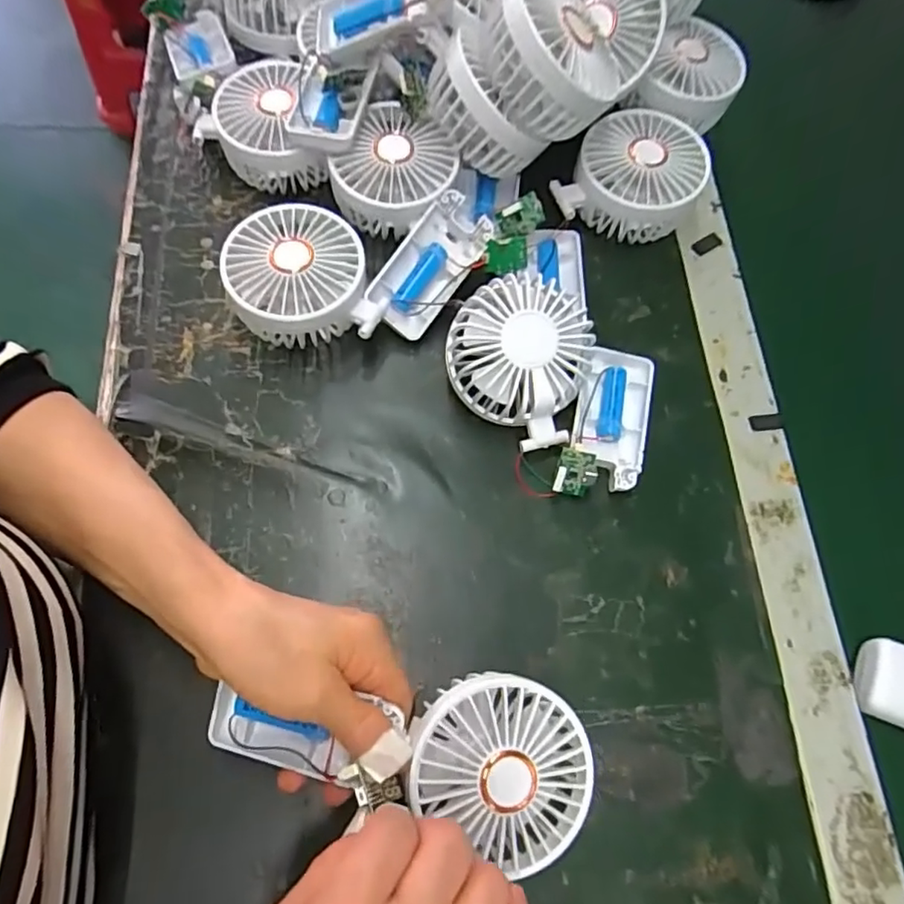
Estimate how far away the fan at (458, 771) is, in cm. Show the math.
Edge pixels: (218, 685), (571, 846)
Physical size: about 18.0 cm
Size in pixels = sqrt((571 - 218)^2 + (846 - 685)^2) = 388 px
Focal length: about 590 px
Distance from the camera = focal length * physical size / size in pixels = 590 * 18.0 / 388 = 27.4 cm
